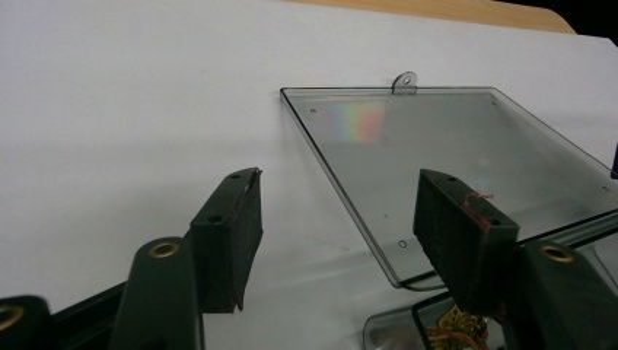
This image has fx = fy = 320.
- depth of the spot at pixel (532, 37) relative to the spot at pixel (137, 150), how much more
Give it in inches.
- 7.8 inches more distance.
